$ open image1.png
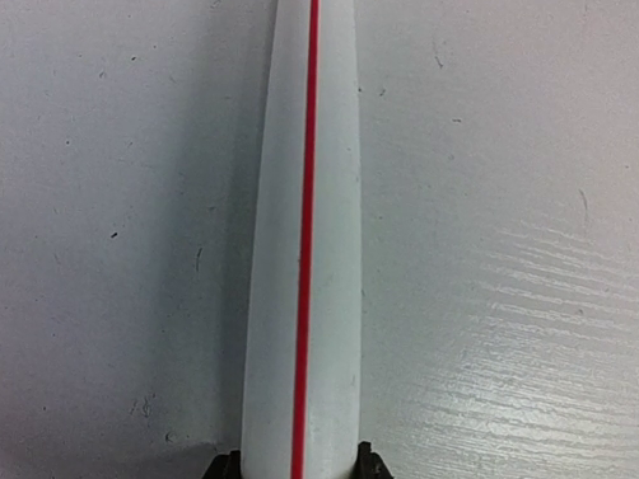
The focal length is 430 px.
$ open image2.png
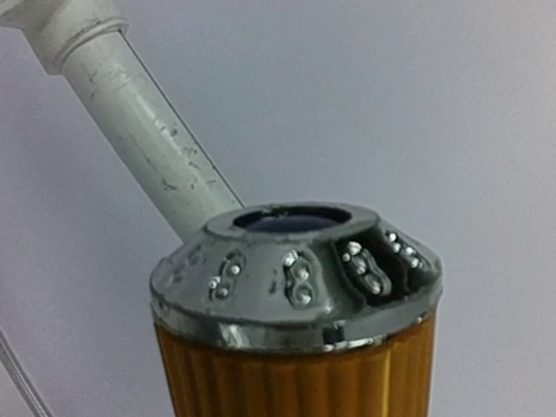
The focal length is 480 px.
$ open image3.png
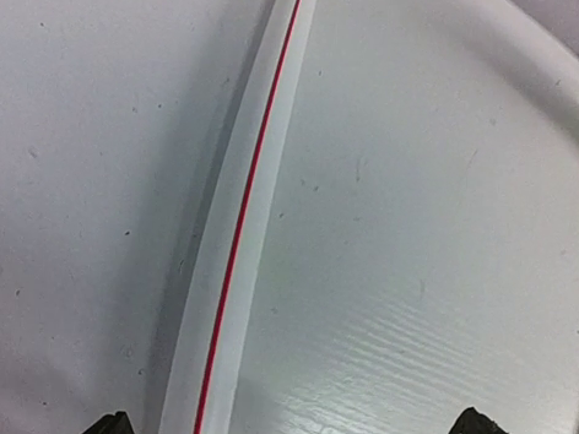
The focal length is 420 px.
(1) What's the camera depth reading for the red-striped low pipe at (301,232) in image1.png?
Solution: Around 10.6 cm.
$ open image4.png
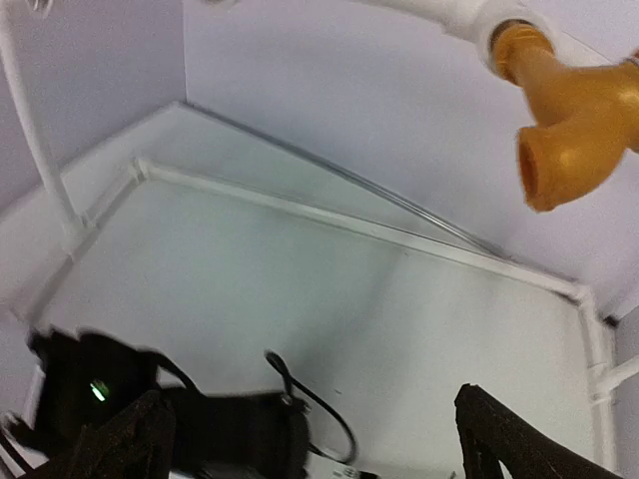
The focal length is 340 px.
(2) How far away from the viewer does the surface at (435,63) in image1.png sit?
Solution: Around 13.5 cm.
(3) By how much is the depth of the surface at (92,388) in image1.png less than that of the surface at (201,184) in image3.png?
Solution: 9.2 cm.
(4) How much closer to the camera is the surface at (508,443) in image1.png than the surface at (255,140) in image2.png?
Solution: 45.4 cm.
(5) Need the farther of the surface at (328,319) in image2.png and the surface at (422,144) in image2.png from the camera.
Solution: The surface at (422,144) in image2.png.
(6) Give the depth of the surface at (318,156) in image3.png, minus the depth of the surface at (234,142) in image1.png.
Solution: 9.2 cm.
